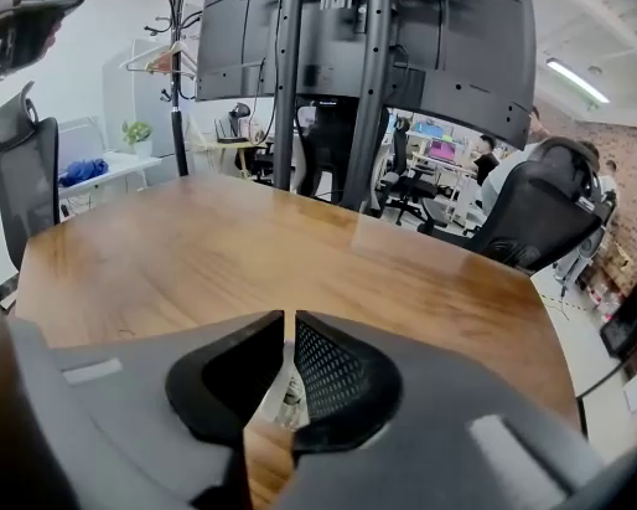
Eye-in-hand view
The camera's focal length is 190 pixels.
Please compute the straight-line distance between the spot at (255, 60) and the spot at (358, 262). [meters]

0.68 m

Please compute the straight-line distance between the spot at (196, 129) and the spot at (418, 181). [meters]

2.26 m

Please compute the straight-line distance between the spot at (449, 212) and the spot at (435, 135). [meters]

1.17 m

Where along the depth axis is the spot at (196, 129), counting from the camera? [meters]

0.58 m

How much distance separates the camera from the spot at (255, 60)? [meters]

0.38 m

